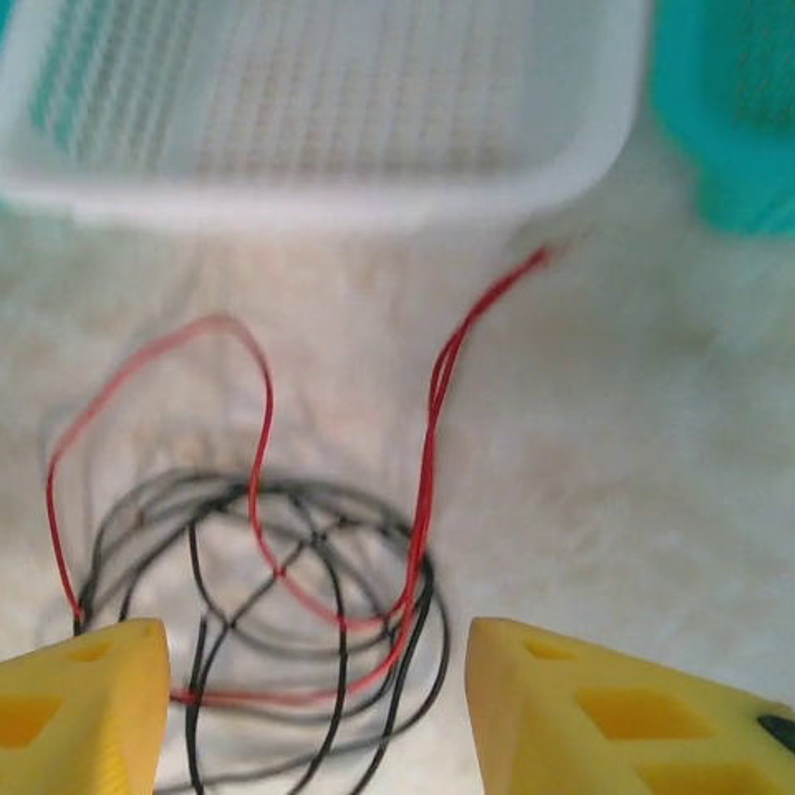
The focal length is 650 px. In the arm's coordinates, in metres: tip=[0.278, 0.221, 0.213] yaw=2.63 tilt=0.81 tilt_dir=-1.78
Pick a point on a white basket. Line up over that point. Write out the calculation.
White basket: at (226, 115)
Where the gripper would land: (453, 624)
Offset right in the picture ≈ -0.108 m
Offset up in the picture ≈ 0.278 m
Picture right, in the arm's axes = (cos(yaw), sin(yaw)) = (cos(2.63), sin(2.63)) = (-0.872, 0.490)
Picture up, in the arm's axes = (-sin(yaw), cos(yaw)) = (-0.490, -0.872)
Move = offset right × picture right + offset up × picture up = -0.108 × (-0.872, 0.490) + 0.278 × (-0.490, -0.872) = (-0.042, -0.295) m
Goal = tip + move = (0.278, 0.221) + (-0.042, -0.295) = (0.236, -0.074) m
Distance to move = √((-0.042)² + (-0.295)²) = 0.298 m
Lined up to begin with (within 0.02 m)? 0.298 ≥ 0.02, so no
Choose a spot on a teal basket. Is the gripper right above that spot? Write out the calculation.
Teal basket: at (749, 70)
Where the gripper would land: (453, 624)
Offset right in the picture ≈ 0.153 m
Offset up in the picture ≈ 0.243 m
Picture right, in the arm's axes = (cos(yaw), sin(yaw)) = (cos(2.63), sin(2.63)) = (-0.872, 0.490)
Picture up, in the arm's axes = (-sin(yaw), cos(yaw)) = (-0.490, -0.872)
Move = offset right × picture right + offset up × picture up = 0.153 × (-0.872, 0.490) + 0.243 × (-0.490, -0.872) = (-0.252, -0.137) m
Goal = tip + move = (0.278, 0.221) + (-0.252, -0.137) = (0.026, 0.084) m
Distance to move = √((-0.252)² + (-0.137)²) = 0.287 m
Lined up (within 0.02 m)? 0.287 ≥ 0.02, so no
